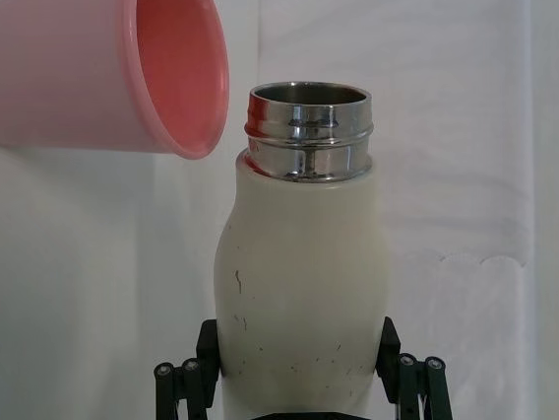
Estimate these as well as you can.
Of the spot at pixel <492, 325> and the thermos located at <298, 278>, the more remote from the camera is the spot at pixel <492, 325>.
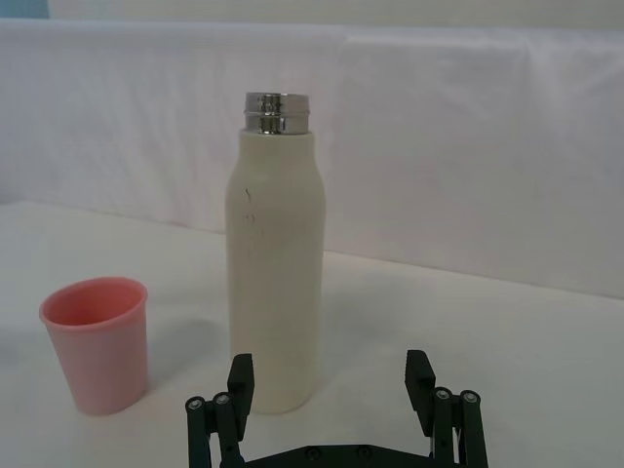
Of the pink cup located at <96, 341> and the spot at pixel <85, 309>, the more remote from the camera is the spot at pixel <85, 309>.
